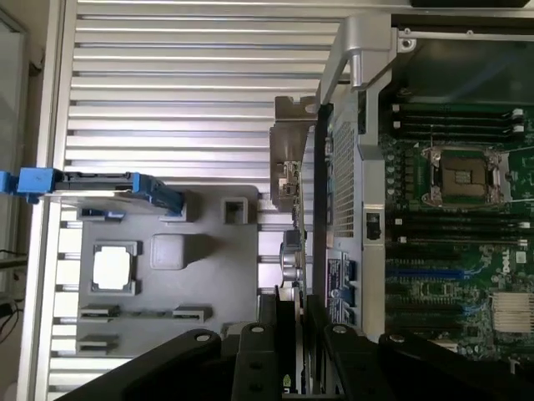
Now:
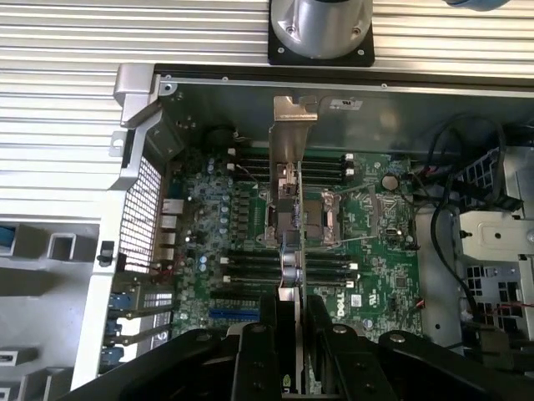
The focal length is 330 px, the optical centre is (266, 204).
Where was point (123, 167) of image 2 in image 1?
[359, 133]
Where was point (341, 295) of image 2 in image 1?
[506, 252]
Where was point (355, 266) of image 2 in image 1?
[528, 225]
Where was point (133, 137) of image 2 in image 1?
[365, 100]
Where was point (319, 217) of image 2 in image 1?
[482, 176]
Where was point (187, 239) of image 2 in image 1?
hidden
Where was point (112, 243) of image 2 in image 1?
[377, 215]
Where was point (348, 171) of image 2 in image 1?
[517, 128]
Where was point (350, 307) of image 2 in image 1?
[515, 263]
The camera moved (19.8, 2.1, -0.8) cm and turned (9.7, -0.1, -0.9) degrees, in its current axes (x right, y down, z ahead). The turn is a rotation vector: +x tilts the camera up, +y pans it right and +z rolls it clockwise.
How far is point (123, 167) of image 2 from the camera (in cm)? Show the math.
Match in image 1: (359, 133)
Lens distortion: small
Corrected for the turn = (359, 133) rotated by (-9.7, 0.1, 0.9) degrees = (358, 191)
Shift in x = 358 - 123 = 235 px
Pixels from centre = 358 - 266 = 92 px
Depth = (focal length × move right - pixels from centre × move ahead) / shift = (330 × 19.8 - 92 × (-0.8)) / 235 = (6534 - (-73.6)) / 235 = 6607.6 / 235 = 28.1 cm
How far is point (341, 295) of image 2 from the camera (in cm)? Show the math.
Match in image 1: (506, 252)
Lens distortion: small
Corrected for the turn = (506, 252) rotated by (-9.7, 0.1, 0.9) degrees = (516, 315)
Shift in x = 516 - 341 = 175 px
Pixels from centre = 516 - 266 = 250 px
Depth = (focal length × move right - pixels from centre × move ahead) / shift = (330 × 19.8 - 250 × (-0.8)) / 175 = (6534 - (-200)) / 175 = 6734 / 175 = 38.5 cm
